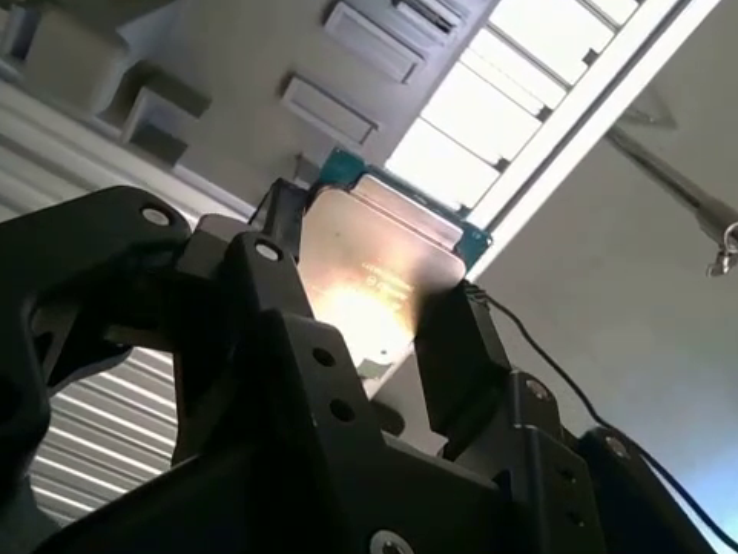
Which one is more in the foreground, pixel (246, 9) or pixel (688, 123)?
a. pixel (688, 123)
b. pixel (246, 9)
b. pixel (246, 9)
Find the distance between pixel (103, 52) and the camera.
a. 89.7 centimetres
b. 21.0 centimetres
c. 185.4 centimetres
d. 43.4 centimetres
b. 21.0 centimetres
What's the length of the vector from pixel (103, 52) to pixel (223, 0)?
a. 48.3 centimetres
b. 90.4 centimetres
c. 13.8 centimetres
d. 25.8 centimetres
c. 13.8 centimetres
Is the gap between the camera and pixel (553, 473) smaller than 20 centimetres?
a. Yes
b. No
a. Yes
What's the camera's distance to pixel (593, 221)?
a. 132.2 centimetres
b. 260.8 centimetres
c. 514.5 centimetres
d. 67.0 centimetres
a. 132.2 centimetres
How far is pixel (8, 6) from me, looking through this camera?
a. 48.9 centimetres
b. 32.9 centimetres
b. 32.9 centimetres
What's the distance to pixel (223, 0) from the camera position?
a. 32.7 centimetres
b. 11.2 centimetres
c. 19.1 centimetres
a. 32.7 centimetres
